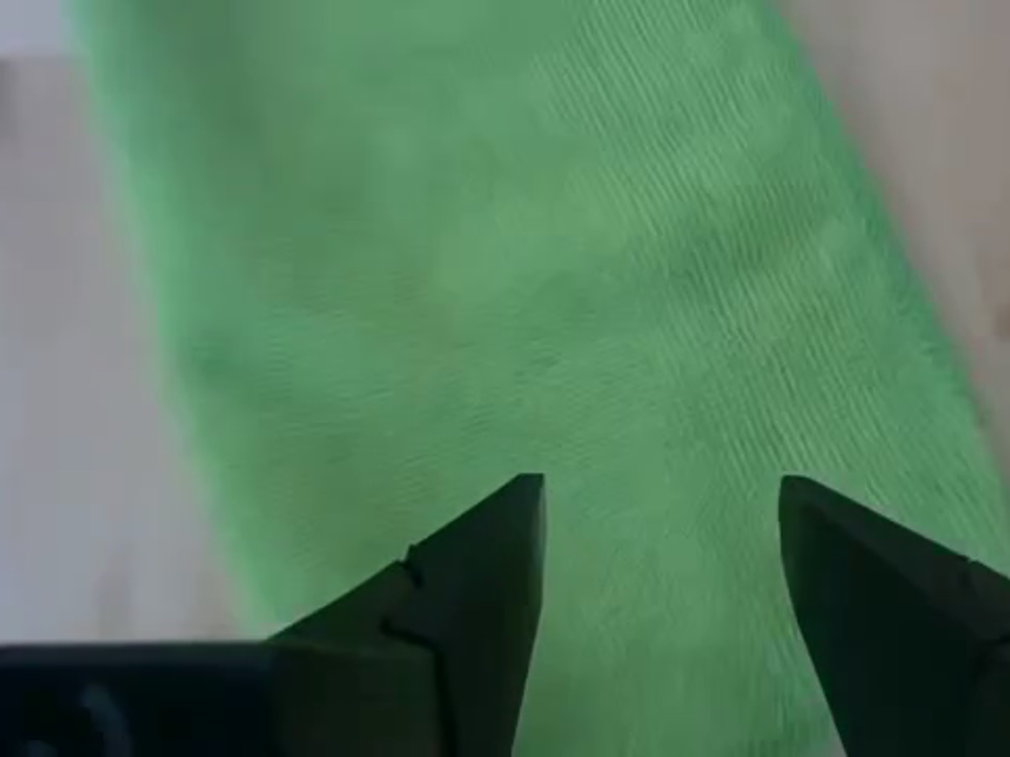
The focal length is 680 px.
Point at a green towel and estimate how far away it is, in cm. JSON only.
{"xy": [514, 228], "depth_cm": 14.9}
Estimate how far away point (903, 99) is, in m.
0.16
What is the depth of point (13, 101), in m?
0.15
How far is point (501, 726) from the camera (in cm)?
8.1
